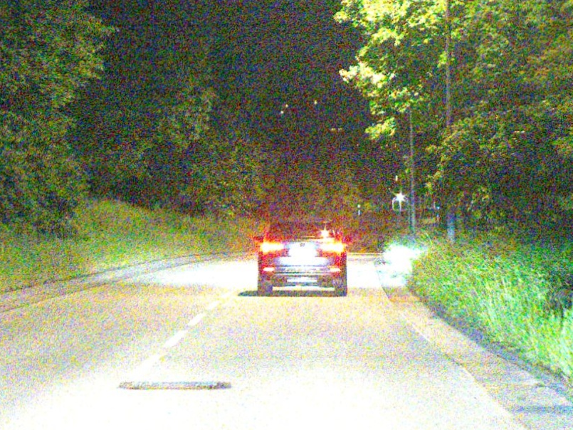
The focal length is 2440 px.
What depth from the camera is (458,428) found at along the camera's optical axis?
1713 cm

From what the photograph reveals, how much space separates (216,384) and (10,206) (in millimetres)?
31285

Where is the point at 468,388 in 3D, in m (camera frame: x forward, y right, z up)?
(20.82, 1.56, -1.47)

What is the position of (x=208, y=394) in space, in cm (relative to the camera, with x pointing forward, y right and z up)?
(1990, -64, -146)

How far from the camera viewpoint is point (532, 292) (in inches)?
1075

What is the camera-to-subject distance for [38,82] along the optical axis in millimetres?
51623

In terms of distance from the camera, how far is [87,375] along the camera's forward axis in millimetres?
22568

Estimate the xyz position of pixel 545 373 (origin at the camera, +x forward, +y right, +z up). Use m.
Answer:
(22.46, 2.39, -1.45)

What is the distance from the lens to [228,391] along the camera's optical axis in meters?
20.5

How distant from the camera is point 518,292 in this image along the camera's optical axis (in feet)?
94.7

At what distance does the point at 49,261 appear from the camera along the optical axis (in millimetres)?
48254

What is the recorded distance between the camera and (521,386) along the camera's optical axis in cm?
2093

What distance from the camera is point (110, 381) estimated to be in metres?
21.6
